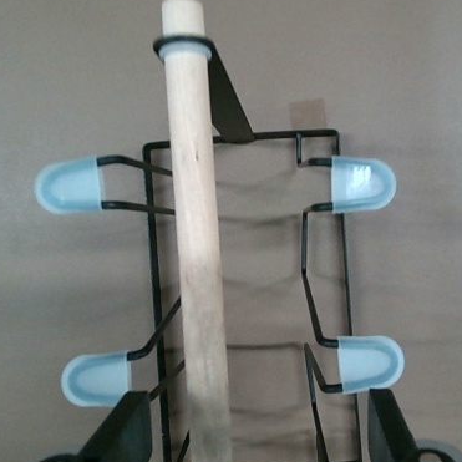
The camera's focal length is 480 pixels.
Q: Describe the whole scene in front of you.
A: A black wire frame with bent arms sits against a plain brownish-grey surface, and four translucent pale-blue caps cover the ends of its arms, two on each side. A light wooden rod runs from the top of the view to the bottom, left of centre, through a ring attached to the frame. Dark gripper parts show at the bottom left and bottom right corners.
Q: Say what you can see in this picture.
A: A pale wooden rod passes through a ring on a black wire rack that has translucent bluish-white caps on its arms.
Q: How much should the claw move across and up or down to aim at the rod at pixel (197, 283)? Use mm. No need to be exact.
A: 18 millimetres left; 46 millimetres up.
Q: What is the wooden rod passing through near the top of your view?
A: A black ring with a translucent lining
